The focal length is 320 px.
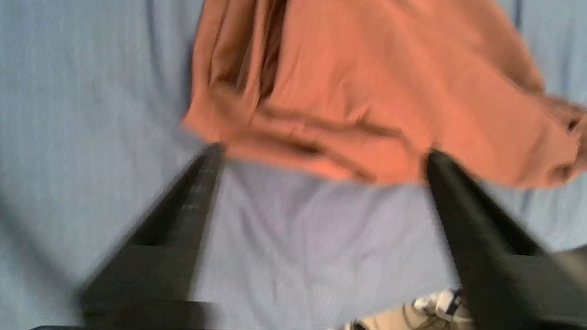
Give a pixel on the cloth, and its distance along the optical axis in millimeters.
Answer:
(367, 84), 268 millimeters

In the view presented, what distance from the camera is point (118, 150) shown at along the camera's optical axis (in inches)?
8.14

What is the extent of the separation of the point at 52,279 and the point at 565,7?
0.645 metres

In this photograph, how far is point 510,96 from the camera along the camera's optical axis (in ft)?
1.117

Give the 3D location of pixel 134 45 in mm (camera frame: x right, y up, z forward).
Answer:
(-95, 71, 188)

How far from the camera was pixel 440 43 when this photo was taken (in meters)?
0.303

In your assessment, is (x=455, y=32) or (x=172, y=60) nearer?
(x=172, y=60)

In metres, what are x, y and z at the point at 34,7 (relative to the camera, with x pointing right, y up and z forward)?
(-0.136, 0.083, 0.167)

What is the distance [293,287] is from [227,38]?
0.744 feet

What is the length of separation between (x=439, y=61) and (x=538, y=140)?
0.174 m

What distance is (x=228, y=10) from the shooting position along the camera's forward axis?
0.667 feet

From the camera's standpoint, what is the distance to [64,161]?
0.639ft

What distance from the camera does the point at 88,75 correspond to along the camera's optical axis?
0.184m

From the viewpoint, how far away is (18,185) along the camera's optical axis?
0.189 m

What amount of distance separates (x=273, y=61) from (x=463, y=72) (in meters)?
0.211

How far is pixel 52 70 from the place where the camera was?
0.177 metres
